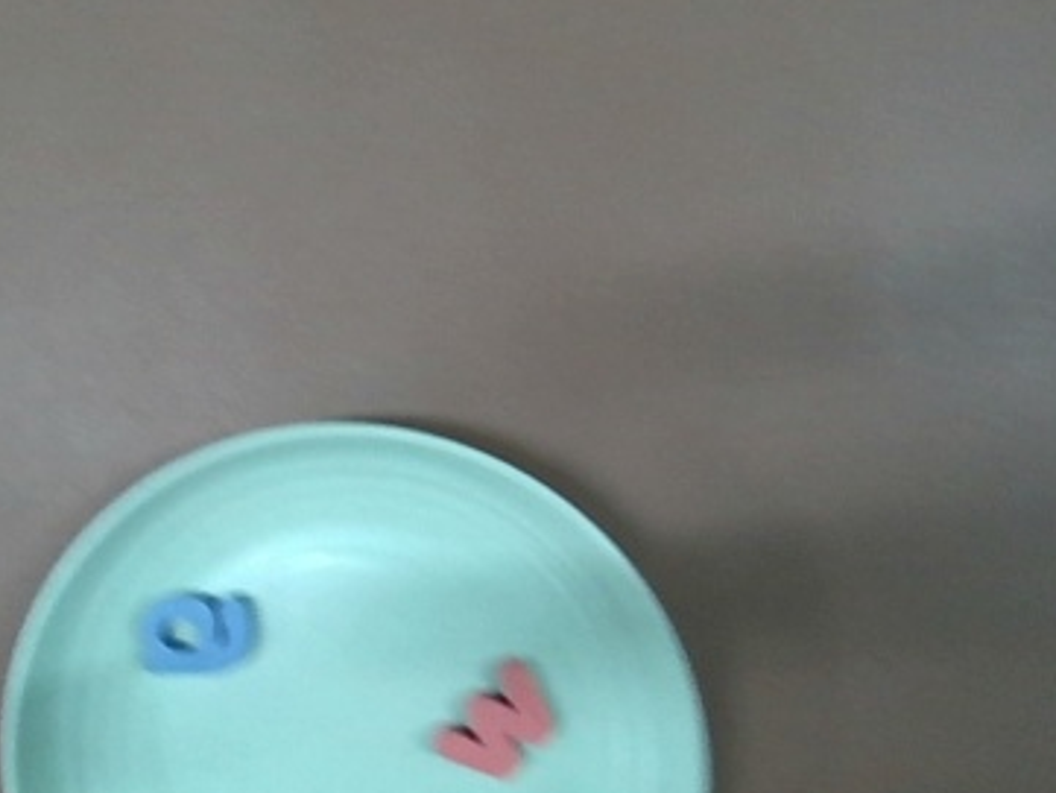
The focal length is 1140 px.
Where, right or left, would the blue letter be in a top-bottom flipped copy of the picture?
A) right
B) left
B
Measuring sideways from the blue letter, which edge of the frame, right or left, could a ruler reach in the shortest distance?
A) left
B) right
A
